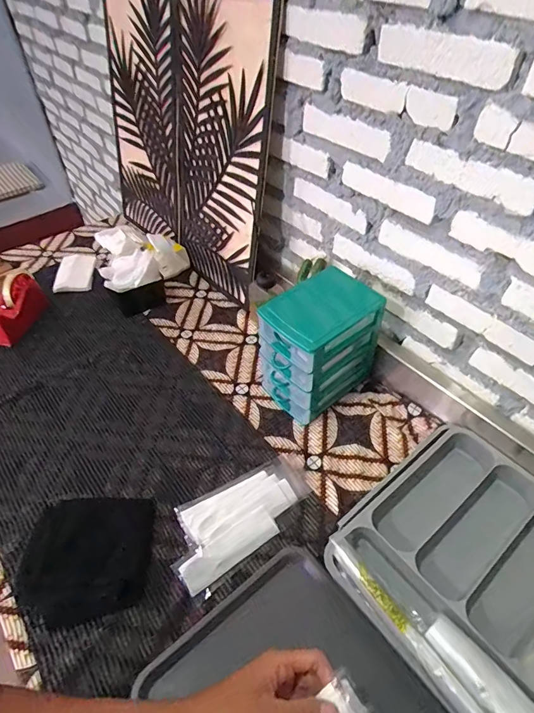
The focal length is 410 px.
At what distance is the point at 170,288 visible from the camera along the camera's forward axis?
3.492ft

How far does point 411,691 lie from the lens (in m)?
0.508

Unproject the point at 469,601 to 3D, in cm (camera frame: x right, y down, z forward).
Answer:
(27.3, 33.1, 56.1)

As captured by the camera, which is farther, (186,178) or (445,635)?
(186,178)

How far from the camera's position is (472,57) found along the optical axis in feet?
1.618

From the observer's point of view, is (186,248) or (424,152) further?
(186,248)

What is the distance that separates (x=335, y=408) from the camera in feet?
2.666

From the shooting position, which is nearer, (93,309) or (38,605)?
(38,605)

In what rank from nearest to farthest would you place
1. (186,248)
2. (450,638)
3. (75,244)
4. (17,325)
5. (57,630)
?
(450,638) → (57,630) → (17,325) → (186,248) → (75,244)

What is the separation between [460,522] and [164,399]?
0.579 meters

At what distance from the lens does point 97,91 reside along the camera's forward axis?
1.460 metres

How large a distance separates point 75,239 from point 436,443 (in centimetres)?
114.8

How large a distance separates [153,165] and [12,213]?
5.365 ft

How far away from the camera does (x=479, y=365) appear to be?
693 mm

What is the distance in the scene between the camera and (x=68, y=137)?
6.311 feet

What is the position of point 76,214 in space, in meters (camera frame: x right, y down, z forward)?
(-1.064, -0.792, 2.314)

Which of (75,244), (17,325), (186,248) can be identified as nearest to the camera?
(17,325)

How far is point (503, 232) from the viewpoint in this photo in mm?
559

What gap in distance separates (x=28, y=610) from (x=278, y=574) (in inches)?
13.51

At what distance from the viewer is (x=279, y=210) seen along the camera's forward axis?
0.913m

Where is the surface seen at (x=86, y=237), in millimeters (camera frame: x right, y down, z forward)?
(-554, -364, 1272)

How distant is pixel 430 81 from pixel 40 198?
239.2 centimetres

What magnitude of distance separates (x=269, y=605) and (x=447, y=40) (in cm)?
76.1
